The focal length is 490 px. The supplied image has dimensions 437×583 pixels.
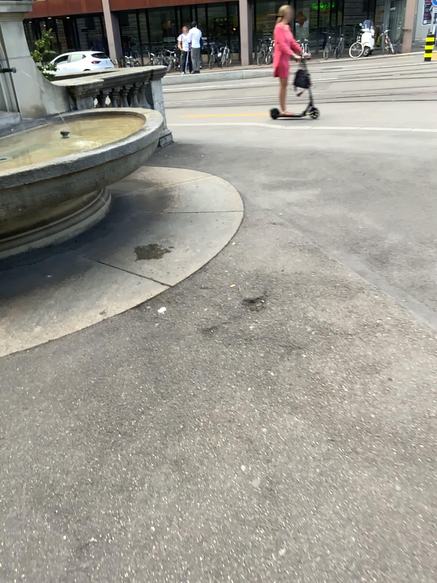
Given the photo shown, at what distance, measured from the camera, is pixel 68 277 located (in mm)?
3438

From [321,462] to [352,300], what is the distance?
1287mm

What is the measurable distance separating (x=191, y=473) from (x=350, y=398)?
793 millimetres

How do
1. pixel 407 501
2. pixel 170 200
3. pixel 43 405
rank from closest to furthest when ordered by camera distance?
pixel 407 501, pixel 43 405, pixel 170 200

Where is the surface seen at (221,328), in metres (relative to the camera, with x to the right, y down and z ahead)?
(0.02, 0.24, 2.78)

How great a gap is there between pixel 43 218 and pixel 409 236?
2.84 meters

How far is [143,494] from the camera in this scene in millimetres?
1801

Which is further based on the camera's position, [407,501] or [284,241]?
[284,241]

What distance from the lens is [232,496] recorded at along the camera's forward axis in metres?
1.77

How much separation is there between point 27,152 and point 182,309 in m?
2.18

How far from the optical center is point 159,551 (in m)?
1.59

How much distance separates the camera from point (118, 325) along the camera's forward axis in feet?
9.36

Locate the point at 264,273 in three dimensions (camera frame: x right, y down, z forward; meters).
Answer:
(0.32, -0.08, 3.36)

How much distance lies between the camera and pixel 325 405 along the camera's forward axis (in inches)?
84.7

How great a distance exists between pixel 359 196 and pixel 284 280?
1.79 meters

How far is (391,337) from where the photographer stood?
2574mm

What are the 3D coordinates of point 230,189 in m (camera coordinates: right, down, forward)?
(0.13, -0.98, 4.95)

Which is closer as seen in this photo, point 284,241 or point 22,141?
point 284,241

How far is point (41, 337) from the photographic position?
2.77m

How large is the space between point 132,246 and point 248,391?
6.45ft

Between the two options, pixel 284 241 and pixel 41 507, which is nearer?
pixel 41 507

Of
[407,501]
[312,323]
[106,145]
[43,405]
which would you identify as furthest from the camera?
[106,145]

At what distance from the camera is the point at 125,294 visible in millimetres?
3186
